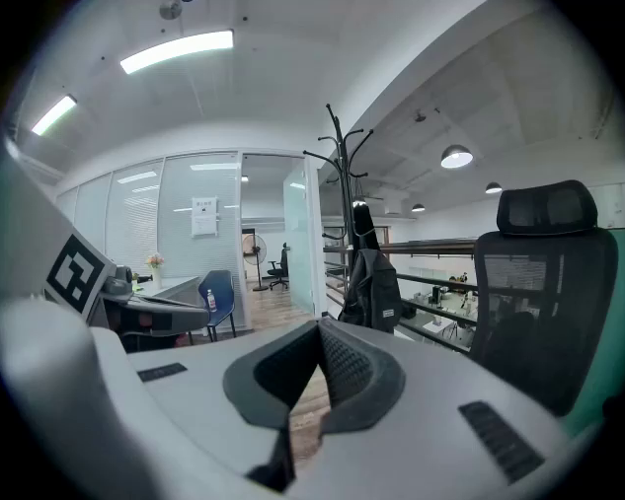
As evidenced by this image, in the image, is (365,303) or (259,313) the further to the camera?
(259,313)

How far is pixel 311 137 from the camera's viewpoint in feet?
6.297

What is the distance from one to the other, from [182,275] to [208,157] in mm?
1549

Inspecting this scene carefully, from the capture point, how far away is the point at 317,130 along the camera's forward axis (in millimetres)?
1936

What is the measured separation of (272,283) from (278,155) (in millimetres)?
3027

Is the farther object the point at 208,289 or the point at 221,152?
the point at 221,152

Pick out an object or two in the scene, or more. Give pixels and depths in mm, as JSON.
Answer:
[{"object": "bag", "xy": [373, 287], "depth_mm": 518}, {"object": "coat rack", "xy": [346, 170], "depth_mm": 670}]

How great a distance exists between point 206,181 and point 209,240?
0.747m

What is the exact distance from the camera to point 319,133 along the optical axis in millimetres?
1951

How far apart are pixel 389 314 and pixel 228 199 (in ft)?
6.470

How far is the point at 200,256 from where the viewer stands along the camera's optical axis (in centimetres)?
156.8

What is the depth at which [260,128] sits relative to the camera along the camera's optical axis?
170.2 centimetres

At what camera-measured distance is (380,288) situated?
537mm

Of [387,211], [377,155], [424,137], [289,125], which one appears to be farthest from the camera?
[387,211]

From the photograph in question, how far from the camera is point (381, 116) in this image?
0.962 metres

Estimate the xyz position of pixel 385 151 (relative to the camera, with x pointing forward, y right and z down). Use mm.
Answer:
(2963, 1742, -2386)

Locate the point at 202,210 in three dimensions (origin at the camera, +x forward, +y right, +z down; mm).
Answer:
(1570, -1343, -478)

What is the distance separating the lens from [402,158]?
3.089m
